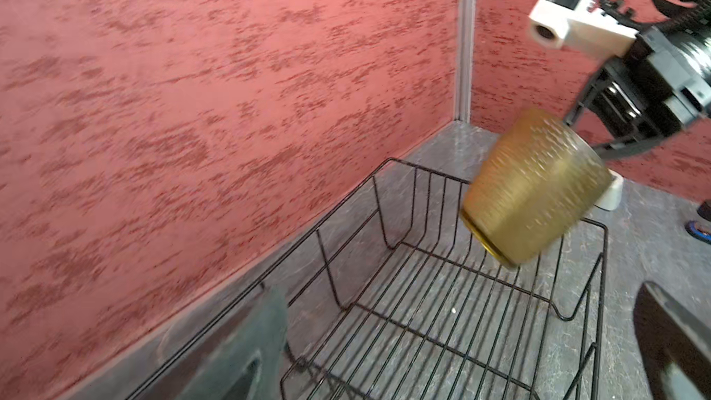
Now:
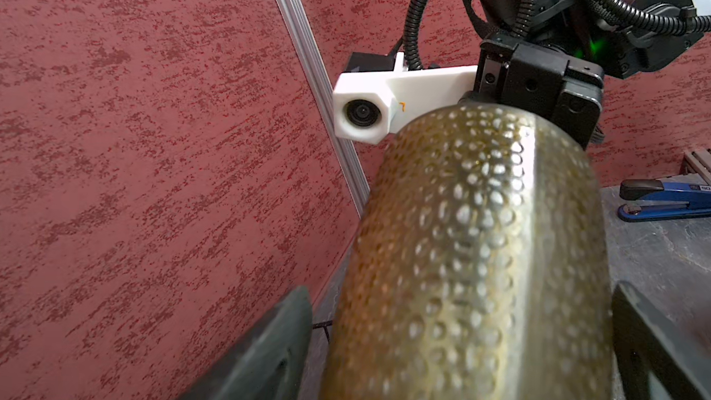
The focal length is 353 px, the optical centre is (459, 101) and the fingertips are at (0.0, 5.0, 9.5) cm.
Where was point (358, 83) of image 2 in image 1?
[548, 12]
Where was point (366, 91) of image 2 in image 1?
[550, 23]
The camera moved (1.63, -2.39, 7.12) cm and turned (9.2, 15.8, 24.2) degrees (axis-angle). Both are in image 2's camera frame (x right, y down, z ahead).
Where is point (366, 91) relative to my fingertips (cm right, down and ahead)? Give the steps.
In image 1: (550, 23)
Lens distortion: small, but non-square pixels can throw off triangulation
Estimated depth ~ 19.2 cm
Right of the camera = (x - centre x) * depth / focal length = (366 - 459) * 19.2 / 353 = -5.1 cm
Down from the camera = (y - centre y) * depth / focal length = (91 - 101) * 19.2 / 353 = -0.5 cm
From the fingertips = (right, down, depth) - fingertips = (-5.1, -0.5, 19.2) - (0.0, 5.0, 9.5) = (-5.1, -5.5, 9.7) cm
Between the fingers? no
